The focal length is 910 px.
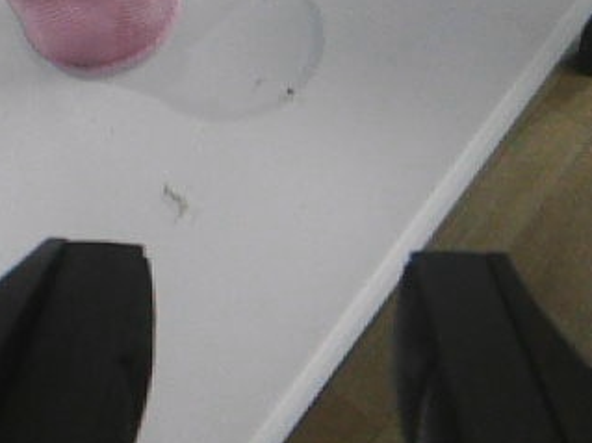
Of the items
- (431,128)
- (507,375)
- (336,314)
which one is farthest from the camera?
(431,128)

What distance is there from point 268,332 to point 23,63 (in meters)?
0.181

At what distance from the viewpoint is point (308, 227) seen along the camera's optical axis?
15.97 inches

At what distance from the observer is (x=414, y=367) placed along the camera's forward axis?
10.6cm

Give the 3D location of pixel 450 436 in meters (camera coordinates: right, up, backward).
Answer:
(0.014, -0.020, -0.088)

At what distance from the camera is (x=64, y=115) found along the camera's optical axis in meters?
0.431

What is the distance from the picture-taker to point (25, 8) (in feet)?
1.280

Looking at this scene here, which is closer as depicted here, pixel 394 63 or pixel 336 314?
pixel 336 314

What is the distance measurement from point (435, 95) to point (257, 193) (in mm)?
96

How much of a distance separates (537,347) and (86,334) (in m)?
0.047

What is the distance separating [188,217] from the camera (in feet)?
1.344

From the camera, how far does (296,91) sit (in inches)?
16.87

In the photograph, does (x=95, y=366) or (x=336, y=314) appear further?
(x=336, y=314)

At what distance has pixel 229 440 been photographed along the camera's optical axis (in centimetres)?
37.7

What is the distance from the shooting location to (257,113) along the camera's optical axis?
1.397 ft

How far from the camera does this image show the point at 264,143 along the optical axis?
0.420m

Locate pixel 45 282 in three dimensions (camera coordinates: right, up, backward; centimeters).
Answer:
(-2.8, -0.7, -10.4)

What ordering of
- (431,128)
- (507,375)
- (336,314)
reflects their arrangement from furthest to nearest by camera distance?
(431,128)
(336,314)
(507,375)

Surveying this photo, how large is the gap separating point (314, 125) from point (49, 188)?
0.412ft

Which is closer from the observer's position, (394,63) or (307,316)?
(307,316)

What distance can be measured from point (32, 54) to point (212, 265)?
145mm

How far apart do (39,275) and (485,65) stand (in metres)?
0.355

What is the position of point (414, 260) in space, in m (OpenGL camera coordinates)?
(0.015, -0.005, -0.115)
